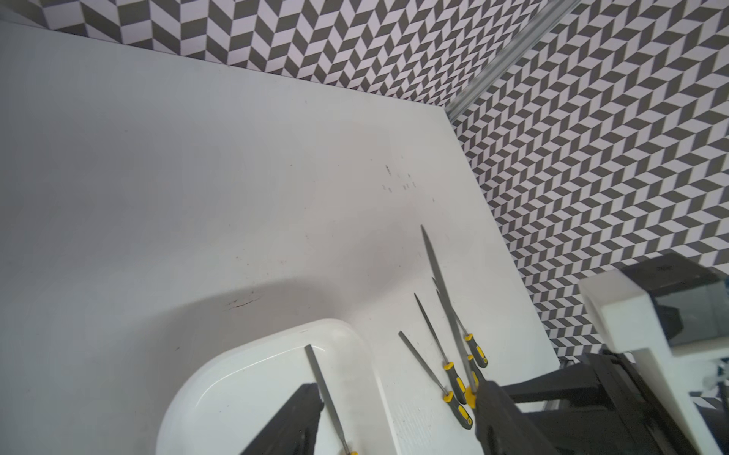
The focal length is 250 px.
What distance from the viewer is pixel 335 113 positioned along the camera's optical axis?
0.479 metres

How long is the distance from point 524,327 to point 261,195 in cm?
63.7

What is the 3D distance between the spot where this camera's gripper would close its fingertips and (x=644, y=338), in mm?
127

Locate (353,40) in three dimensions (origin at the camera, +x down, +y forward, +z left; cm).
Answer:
(-31.4, 43.1, 4.2)

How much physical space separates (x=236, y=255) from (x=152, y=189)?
0.341 feet

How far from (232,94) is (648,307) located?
469mm

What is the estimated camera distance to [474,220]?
25.63 inches

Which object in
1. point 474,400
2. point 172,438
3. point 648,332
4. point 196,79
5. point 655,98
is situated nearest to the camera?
point 648,332

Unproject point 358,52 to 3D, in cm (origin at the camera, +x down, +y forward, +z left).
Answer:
(-31.3, 45.9, 3.5)

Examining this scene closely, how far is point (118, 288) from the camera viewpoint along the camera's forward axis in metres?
0.227

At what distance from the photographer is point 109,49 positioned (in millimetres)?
292

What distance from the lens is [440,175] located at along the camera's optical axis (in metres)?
0.622

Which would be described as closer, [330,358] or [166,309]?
[166,309]

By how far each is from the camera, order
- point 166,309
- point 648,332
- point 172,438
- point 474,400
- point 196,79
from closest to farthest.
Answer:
point 648,332, point 172,438, point 166,309, point 196,79, point 474,400

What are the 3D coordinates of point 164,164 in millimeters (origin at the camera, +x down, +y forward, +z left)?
(-76, 283, 238)

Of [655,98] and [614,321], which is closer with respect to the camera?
[614,321]

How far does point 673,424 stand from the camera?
0.131m

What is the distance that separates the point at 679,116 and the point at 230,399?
813mm

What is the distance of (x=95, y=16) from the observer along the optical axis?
0.270 meters

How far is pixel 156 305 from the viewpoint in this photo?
0.237m

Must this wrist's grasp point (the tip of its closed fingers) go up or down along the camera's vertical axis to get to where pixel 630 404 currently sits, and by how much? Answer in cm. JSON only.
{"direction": "down", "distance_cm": 3.7}

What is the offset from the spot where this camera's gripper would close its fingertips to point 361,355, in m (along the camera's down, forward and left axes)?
(0.076, 0.194, 0.019)

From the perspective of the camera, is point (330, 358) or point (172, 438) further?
point (330, 358)

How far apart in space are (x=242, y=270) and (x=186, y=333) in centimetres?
7.6

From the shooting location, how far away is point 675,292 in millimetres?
110

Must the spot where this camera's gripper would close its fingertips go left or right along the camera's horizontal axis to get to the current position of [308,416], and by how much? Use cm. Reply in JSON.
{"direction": "left", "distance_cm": 2.2}

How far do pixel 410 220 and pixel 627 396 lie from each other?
1.249 ft
